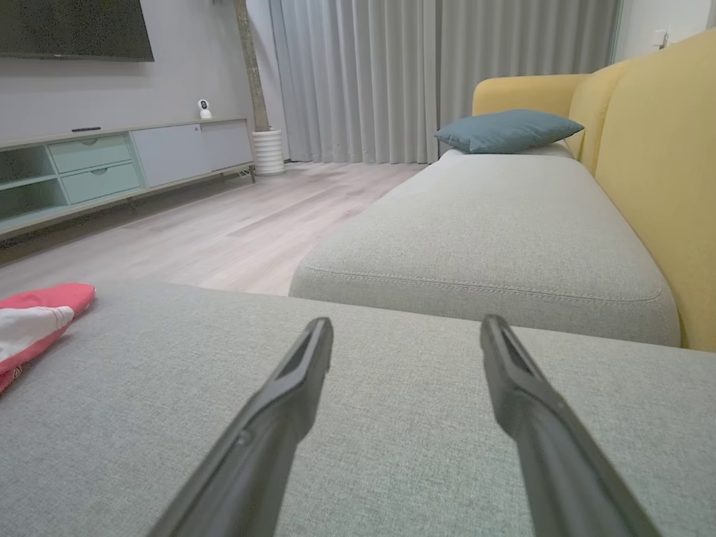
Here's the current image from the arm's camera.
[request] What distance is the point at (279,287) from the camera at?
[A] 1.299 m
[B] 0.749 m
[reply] A
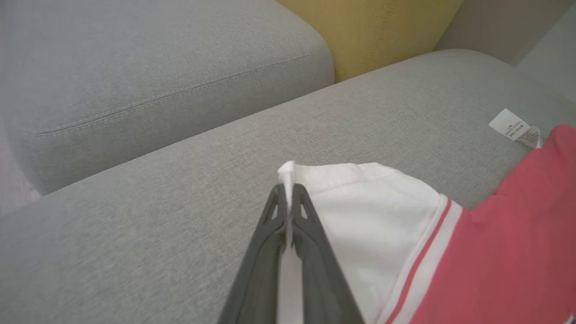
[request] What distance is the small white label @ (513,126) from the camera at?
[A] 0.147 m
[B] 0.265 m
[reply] B
